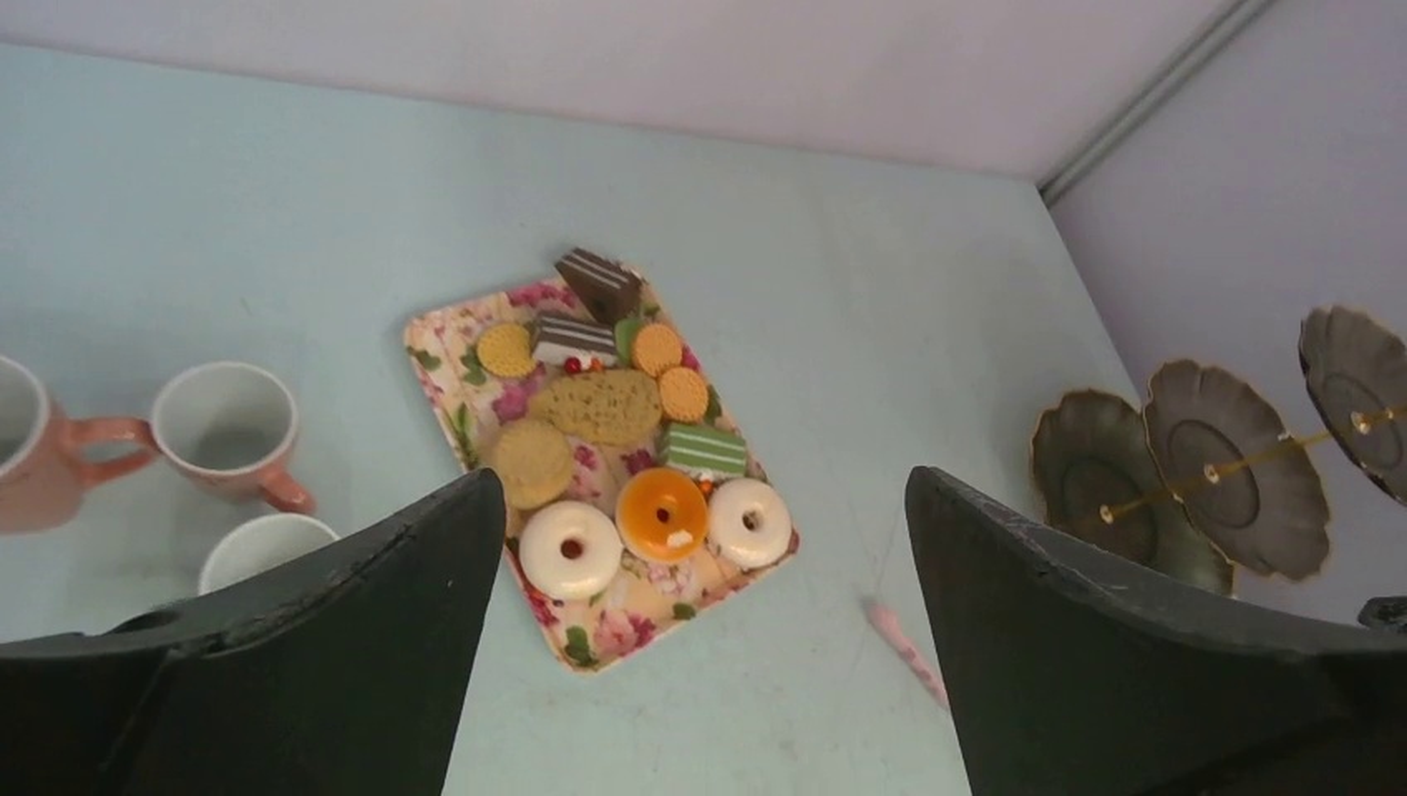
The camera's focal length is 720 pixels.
The orange sweet located at (x=661, y=506) measures 0.068 meters across.
The scene depth at the orange sweet located at (x=661, y=506) is 0.522 meters.
As far as I can tell, the tray located at (x=598, y=629) is 0.496 meters from the camera.
